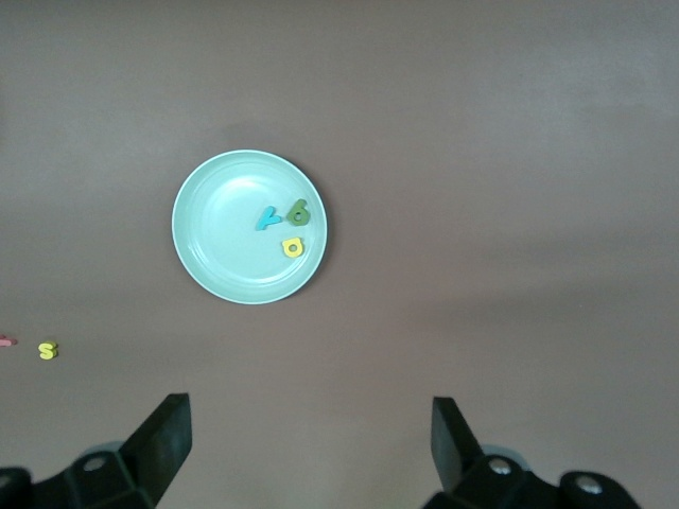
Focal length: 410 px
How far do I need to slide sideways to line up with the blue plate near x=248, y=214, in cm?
Should be 10.7 centimetres left.
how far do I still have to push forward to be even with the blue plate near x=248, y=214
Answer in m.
0.384 metres more.
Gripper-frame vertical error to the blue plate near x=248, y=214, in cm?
Go 7.0 centimetres up.
